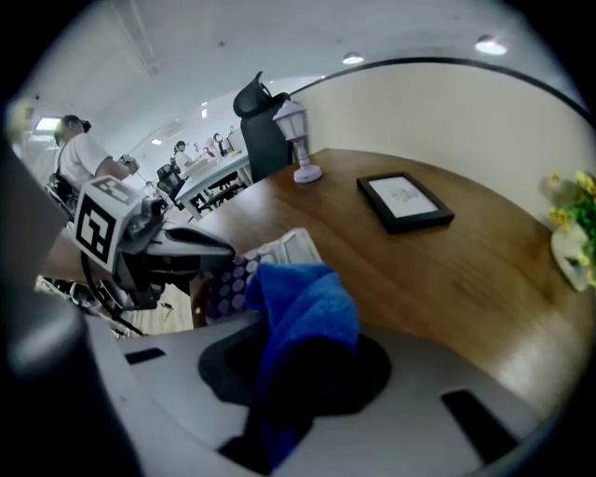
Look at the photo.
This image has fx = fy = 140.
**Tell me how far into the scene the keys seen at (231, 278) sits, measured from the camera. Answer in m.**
about 0.160 m

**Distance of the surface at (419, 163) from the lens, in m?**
about 0.279 m

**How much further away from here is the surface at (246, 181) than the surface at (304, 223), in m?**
about 2.187 m

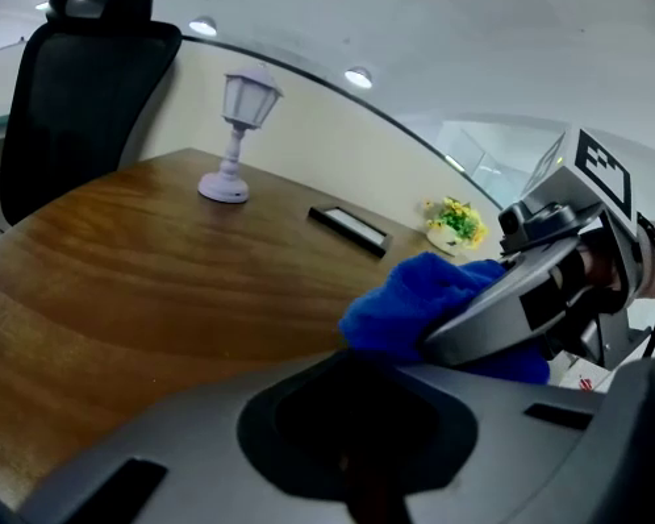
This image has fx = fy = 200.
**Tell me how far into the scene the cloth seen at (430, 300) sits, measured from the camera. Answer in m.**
about 0.096 m

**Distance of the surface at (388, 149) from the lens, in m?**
about 0.509 m

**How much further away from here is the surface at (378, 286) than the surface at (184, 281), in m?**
about 0.108 m

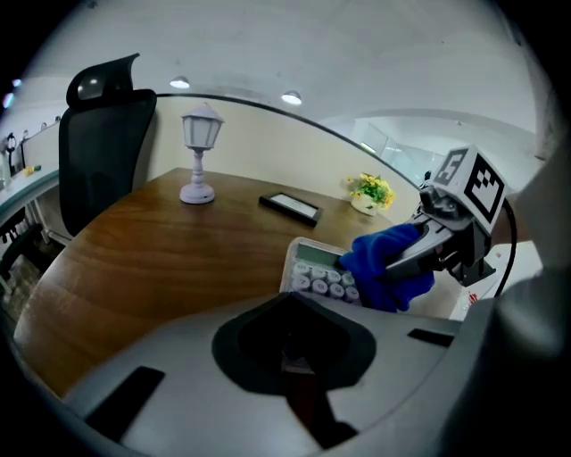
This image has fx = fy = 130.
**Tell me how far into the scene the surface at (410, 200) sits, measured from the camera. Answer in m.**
about 0.792 m

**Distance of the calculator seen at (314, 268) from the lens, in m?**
about 0.147 m

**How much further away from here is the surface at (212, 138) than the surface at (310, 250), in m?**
about 0.031 m

